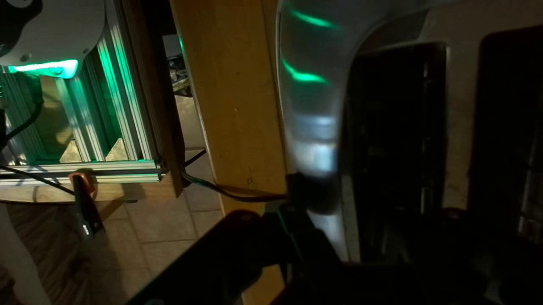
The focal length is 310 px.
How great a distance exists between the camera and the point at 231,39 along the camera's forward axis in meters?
0.275

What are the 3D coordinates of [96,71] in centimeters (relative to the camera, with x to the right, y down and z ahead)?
(-23.9, -11.2, 42.0)

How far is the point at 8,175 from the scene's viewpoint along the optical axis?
19.01 inches

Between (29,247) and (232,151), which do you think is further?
(29,247)

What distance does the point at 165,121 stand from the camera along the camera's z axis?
1.546ft

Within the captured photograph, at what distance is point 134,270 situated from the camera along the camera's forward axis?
1.510m

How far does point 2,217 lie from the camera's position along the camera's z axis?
1136 millimetres

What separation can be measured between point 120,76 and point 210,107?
18.2cm

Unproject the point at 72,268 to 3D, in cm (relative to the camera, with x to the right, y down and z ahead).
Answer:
(-93.6, 53.2, 144.6)

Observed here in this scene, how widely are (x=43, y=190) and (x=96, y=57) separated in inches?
9.58

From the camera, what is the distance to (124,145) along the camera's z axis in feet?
1.441

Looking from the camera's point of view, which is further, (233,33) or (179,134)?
(179,134)

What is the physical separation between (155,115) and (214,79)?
18.9 centimetres

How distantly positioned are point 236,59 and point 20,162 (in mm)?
412

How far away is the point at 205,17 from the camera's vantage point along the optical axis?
0.269m

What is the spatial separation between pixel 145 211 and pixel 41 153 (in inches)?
36.90

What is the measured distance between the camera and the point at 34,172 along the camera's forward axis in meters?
0.477

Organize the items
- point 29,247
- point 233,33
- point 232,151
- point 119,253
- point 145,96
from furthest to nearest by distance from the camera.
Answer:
1. point 119,253
2. point 29,247
3. point 145,96
4. point 232,151
5. point 233,33

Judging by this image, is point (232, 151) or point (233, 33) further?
point (232, 151)

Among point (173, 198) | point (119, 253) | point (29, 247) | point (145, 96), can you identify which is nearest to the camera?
point (145, 96)

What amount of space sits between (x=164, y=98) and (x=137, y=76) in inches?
2.44

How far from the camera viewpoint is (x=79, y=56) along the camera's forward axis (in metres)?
0.383

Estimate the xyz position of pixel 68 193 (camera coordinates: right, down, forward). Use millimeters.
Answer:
(-326, 63, 495)
